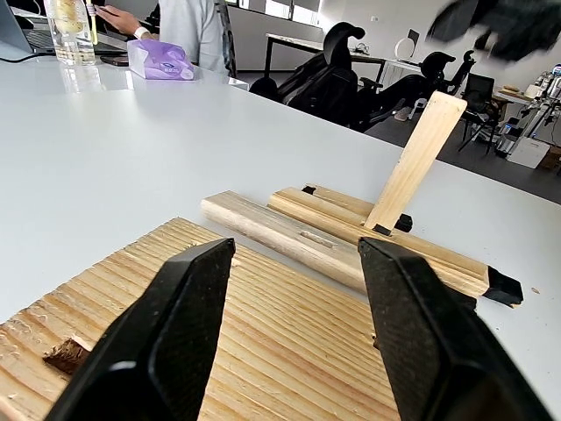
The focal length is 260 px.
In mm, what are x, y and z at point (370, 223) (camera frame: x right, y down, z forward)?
(80, -4, 259)

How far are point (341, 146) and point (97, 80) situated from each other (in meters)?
0.523

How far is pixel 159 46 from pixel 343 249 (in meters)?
0.667

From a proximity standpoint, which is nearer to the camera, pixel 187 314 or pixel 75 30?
pixel 187 314

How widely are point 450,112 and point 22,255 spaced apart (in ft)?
1.067

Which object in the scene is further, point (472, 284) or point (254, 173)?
point (254, 173)

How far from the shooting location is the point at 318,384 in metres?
0.138

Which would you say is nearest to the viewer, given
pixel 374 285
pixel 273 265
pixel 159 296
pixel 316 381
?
pixel 159 296

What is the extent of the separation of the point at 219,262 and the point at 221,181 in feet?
0.830

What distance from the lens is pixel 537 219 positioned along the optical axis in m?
0.399

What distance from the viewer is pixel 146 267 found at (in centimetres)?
17.3

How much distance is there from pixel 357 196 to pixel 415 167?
14.5cm

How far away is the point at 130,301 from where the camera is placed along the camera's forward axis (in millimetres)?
152

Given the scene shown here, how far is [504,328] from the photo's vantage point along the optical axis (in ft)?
0.726

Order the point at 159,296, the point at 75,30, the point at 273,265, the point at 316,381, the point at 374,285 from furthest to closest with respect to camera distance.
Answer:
the point at 75,30 → the point at 273,265 → the point at 316,381 → the point at 374,285 → the point at 159,296

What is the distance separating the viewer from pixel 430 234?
1.027 feet

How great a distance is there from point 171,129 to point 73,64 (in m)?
0.412

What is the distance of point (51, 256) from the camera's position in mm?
202

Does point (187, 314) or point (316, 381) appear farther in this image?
point (316, 381)

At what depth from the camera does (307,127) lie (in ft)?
1.788

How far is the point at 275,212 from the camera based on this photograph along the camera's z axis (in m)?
0.258

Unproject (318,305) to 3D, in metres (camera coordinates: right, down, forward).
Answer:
(0.020, 0.052, 0.177)

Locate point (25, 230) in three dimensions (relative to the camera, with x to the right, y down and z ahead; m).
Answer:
(-0.215, 0.002, 0.216)
